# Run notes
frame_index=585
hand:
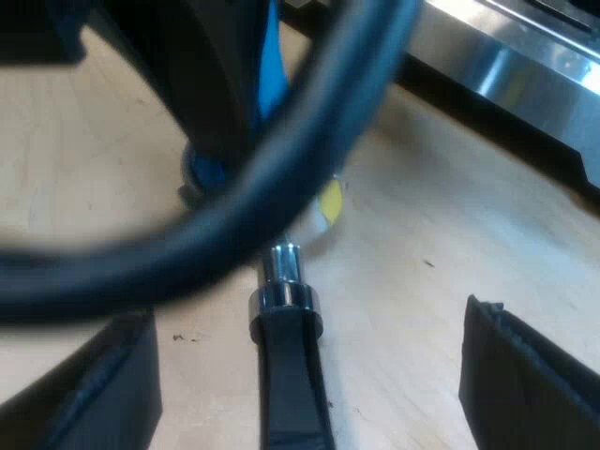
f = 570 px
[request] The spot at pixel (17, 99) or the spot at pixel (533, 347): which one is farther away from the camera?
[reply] The spot at pixel (17, 99)
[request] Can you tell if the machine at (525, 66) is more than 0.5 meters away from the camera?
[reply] No
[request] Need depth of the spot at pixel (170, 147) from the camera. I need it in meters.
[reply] Around 0.267 meters
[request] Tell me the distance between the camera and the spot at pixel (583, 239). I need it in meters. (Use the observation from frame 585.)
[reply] Around 0.251 meters
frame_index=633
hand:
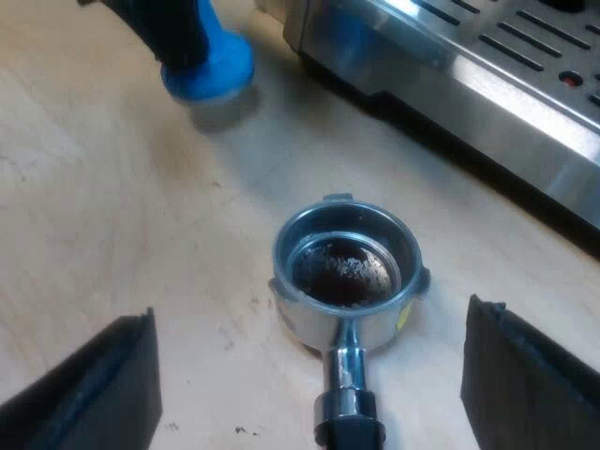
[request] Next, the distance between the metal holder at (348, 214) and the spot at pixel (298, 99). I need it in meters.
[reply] Around 0.121 meters
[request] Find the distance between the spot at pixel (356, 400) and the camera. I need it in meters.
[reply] Around 0.205 meters
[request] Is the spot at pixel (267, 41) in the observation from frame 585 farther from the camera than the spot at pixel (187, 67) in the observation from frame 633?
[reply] No
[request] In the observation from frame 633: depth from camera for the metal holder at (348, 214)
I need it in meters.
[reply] Around 0.245 meters
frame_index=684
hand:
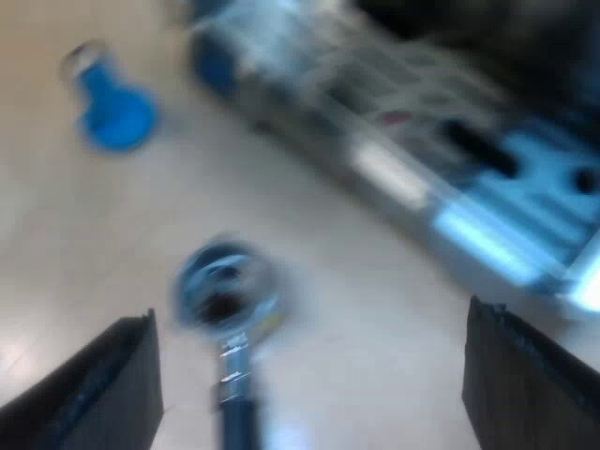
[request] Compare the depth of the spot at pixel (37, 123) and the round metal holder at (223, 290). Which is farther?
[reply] The spot at pixel (37, 123)
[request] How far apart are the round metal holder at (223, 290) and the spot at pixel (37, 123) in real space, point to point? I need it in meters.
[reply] Around 0.206 meters
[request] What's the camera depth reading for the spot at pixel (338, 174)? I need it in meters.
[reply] Around 0.395 meters
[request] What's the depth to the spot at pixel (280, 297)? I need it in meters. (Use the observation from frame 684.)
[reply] Around 0.367 meters
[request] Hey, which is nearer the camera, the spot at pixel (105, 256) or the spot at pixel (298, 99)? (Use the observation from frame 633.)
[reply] The spot at pixel (105, 256)
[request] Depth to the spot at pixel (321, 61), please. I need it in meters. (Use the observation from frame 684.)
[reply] Around 0.363 meters
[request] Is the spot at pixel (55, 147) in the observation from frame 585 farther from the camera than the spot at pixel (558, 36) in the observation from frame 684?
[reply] No
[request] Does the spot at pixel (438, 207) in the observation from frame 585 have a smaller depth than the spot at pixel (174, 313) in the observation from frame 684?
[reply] Yes
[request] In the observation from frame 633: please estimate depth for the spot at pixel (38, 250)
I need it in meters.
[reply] Around 0.274 meters
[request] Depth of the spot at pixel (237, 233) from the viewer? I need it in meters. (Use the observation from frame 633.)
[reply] Around 0.281 meters
